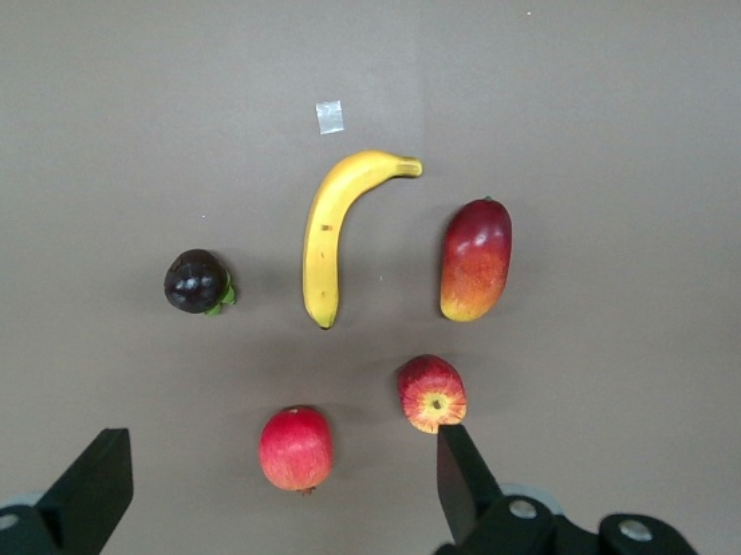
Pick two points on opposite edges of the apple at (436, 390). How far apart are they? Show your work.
True size ≈ 6.2 cm
Opposite edges: (400, 403), (461, 383)
Size in the image = sqrt((461 - 400)^2 + (403 - 383)^2) = 64 px
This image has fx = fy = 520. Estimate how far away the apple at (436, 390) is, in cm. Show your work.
Distance from the camera = focal length * true size / size in the image = 520 * 6.2 / 64 = 50.4 cm
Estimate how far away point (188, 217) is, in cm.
53.5
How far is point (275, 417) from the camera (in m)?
0.532
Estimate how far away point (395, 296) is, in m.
0.542
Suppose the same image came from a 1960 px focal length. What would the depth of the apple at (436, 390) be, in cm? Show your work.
Distance from the camera = focal length * true size / size in the image = 1960 * 6.2 / 64 = 189.9 cm
